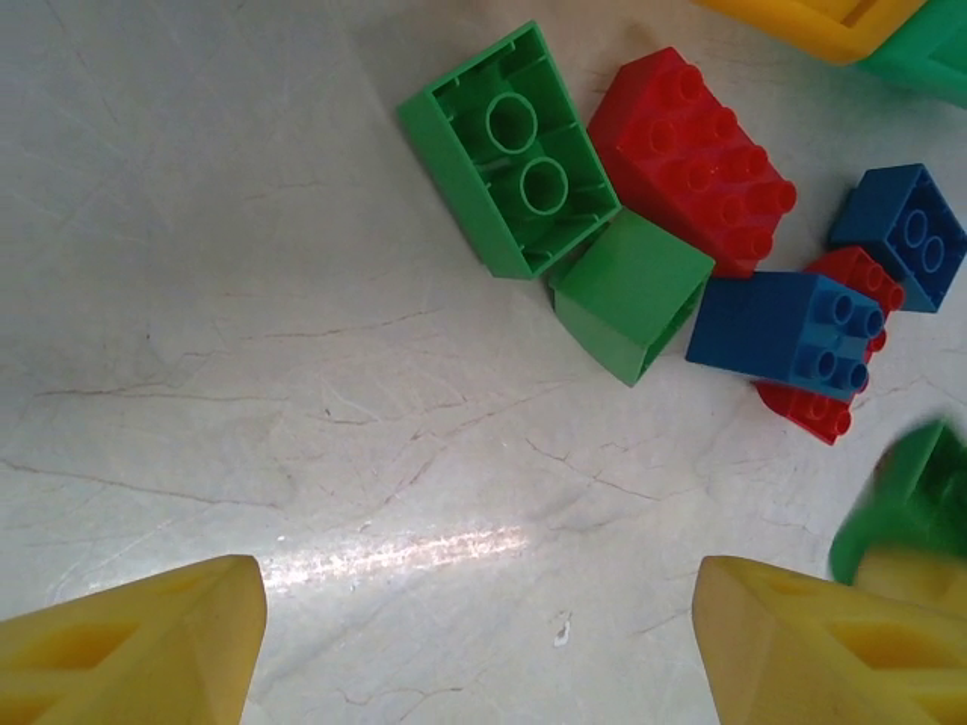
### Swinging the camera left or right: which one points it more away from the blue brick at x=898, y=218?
Left

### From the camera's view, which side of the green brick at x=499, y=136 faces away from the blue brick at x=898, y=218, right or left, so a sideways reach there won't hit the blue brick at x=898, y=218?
Left

